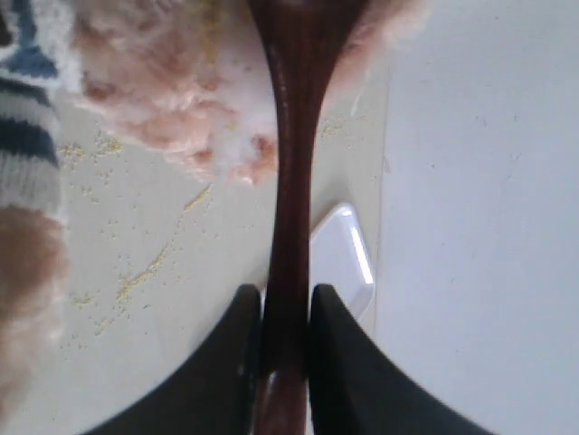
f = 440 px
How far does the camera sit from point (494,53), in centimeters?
44.6 cm from the camera.
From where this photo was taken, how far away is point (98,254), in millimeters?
Close to 312 mm.
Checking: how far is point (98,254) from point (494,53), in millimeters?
approx 405 mm
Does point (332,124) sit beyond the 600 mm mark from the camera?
no
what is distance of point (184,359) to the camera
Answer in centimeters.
Close to 39.8 cm.
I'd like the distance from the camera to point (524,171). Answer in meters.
I'd estimate 0.463 m.
